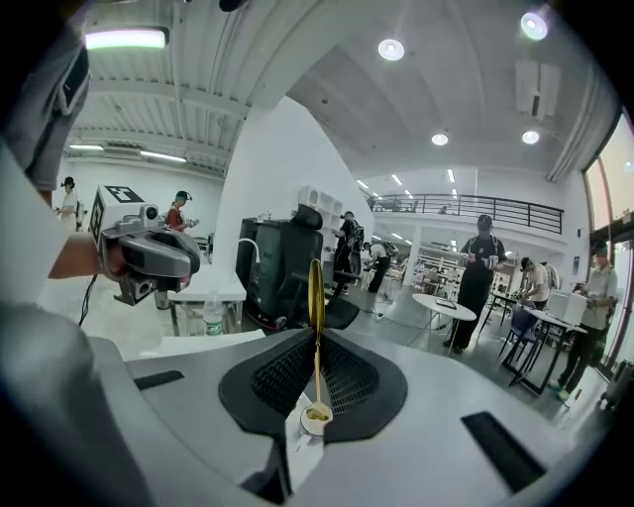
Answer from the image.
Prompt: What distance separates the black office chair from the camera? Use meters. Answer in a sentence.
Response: From the look of it, the black office chair is 1.05 meters from the camera.

